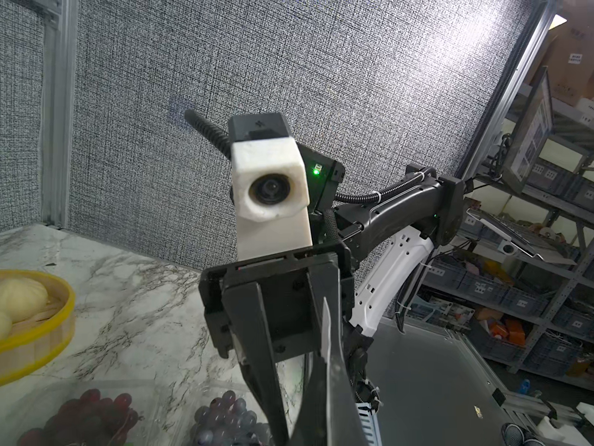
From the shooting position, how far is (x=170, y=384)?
0.403 meters

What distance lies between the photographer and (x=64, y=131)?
0.658 metres

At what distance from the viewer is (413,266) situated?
40.8 cm

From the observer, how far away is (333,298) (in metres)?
0.129

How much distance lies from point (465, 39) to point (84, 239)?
1.018 m

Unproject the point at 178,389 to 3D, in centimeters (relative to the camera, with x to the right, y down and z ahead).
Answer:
(-18.0, 24.1, 40.0)

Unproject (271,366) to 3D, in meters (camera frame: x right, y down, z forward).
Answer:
(-0.011, 0.066, 0.122)

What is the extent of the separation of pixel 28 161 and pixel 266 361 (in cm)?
79.8

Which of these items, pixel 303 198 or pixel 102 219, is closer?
pixel 303 198

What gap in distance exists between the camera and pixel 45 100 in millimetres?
622

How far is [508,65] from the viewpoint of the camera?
22.25 inches

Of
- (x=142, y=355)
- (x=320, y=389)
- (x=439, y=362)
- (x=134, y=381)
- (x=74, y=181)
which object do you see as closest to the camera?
(x=320, y=389)

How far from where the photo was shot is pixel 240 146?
0.120 m

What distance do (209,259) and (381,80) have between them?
645 millimetres

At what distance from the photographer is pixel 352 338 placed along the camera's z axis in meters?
0.413

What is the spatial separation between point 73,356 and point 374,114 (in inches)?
28.44

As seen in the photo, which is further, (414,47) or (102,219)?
(102,219)

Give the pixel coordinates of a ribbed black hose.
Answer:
(209, 129)
